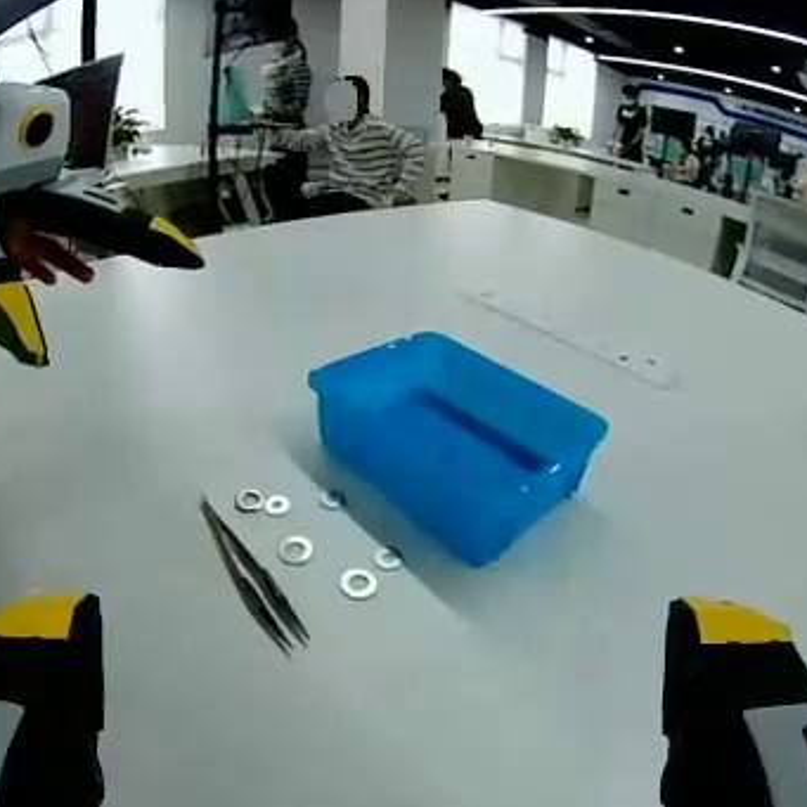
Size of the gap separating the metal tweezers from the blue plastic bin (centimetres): 8.4 cm
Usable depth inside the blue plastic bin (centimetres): 5.1 cm
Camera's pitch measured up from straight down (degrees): 57°
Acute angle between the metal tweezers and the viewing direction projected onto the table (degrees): 40°
